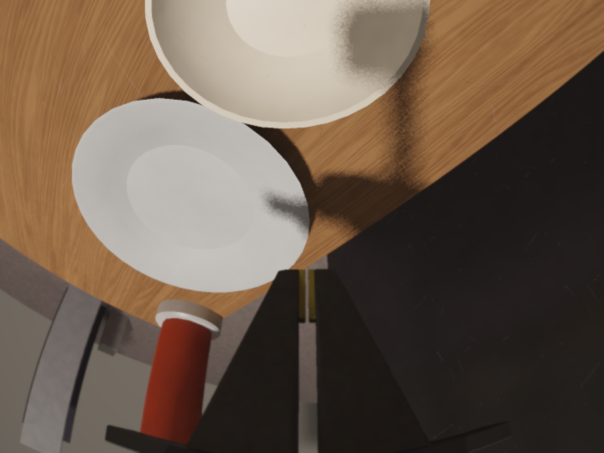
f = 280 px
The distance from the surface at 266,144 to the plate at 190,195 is 3 inches.
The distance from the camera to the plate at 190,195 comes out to 7 inches.
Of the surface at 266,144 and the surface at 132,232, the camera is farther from the surface at 132,232.
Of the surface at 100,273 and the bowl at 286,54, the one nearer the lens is the bowl at 286,54.
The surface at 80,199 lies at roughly 6 inches from the camera.
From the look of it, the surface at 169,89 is 5 inches from the camera.
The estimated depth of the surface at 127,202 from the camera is 8 inches.
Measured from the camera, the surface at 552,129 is 16 inches away.
